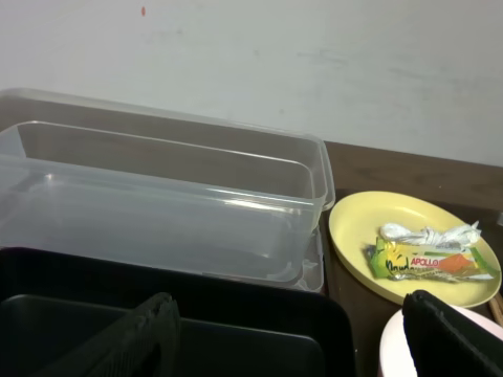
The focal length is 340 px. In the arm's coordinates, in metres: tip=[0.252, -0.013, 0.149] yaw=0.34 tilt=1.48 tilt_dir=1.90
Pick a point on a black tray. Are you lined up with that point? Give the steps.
Black tray: at (36, 298)
Spot straight below the gripper: below the picture
Offset right in the picture ≈ -0.166 m
Offset up in the picture ≈ 0.111 m
Picture right, in the arm's axes = (cos(yaw), sin(yaw)) = (cos(0.34), sin(0.34)) = (0.943, 0.333)
Picture up, in the arm's axes = (-sin(yaw), cos(yaw)) = (-0.333, 0.943)
Move = offset right × picture right + offset up × picture up = -0.166 × (0.943, 0.333) + 0.111 × (-0.333, 0.943) = (-0.194, 0.049) m
New position = tip + move = (0.252, -0.013) + (-0.194, 0.049) = (0.058, 0.036) m
Distance to move = √((-0.194)² + 0.049²) = 0.200 m
Lined up (within 0.02 m)? 0.200 ≥ 0.02, so no
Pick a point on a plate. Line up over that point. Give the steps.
Plate: at (371, 208)
Spot straight below the gripper: below the picture
Offset right in the picture ≈ 0.133 m
Offset up in the picture ≈ 0.290 m
Picture right, in the arm's axes = (cos(yaw), sin(yaw)) = (cos(0.34), sin(0.34)) = (0.943, 0.333)
Picture up, in the arm's axes = (-sin(yaw), cos(yaw)) = (-0.333, 0.943)
Move = offset right × picture right + offset up × picture up = 0.133 × (0.943, 0.333) + 0.290 × (-0.333, 0.943) = (0.029, 0.318) m
New position = tip + move = (0.252, -0.013) + (0.029, 0.318) = (0.281, 0.305) m
Distance to move = √(0.029² + 0.318²) = 0.319 m
Lined up to begin with (within 0.02 m)? 0.319 ≥ 0.02, so no
